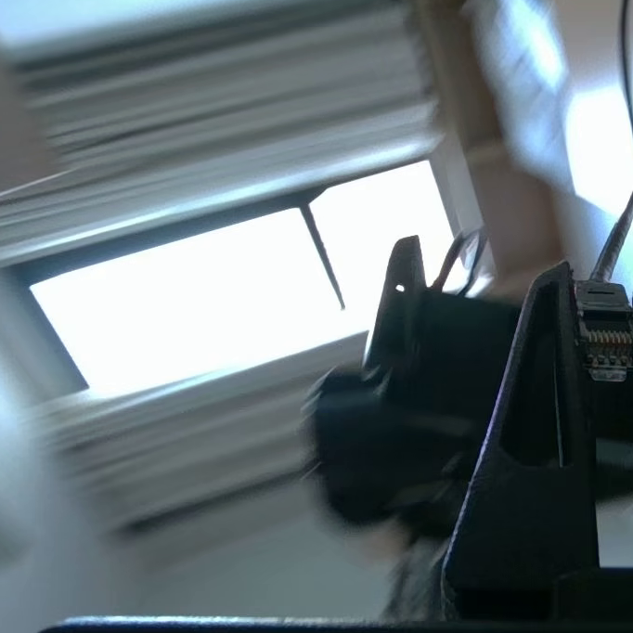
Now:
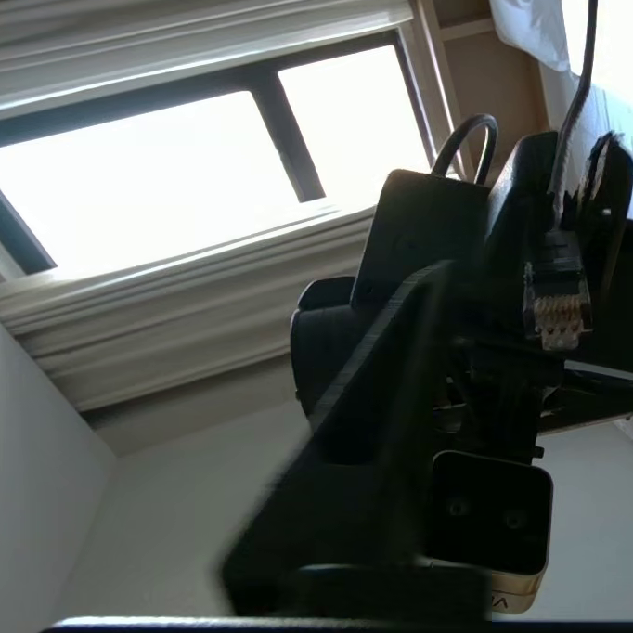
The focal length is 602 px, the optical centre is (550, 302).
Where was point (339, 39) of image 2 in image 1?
[370, 165]
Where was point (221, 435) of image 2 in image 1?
[246, 551]
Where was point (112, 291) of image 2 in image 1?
[151, 407]
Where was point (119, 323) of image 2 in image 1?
[154, 438]
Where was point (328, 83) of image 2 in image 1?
[360, 205]
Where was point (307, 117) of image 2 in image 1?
[339, 237]
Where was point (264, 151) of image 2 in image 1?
[300, 269]
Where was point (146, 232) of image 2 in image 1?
[186, 348]
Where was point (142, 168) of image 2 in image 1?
[187, 289]
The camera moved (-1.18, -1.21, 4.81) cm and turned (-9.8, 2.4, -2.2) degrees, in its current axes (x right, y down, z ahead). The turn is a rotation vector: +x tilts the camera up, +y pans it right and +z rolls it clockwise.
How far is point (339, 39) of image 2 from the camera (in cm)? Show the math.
Match in image 1: (370, 165)
Lens distortion: small
With the camera's turn undone = (370, 165) rotated by (9.8, -2.4, 2.2) degrees = (339, 40)
Disparity in y = 40 - 39 = 1 px, too small to triangulate
Depth by eye ~ 231.3 cm
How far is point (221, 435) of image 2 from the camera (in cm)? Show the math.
Match in image 1: (246, 551)
Lens distortion: small
With the camera's turn undone = (246, 551) rotated by (9.8, -2.4, 2.2) degrees = (223, 430)
Disparity in y = 430 - 435 = -5 px, too small to triangulate
Depth by eye ~ 268.8 cm
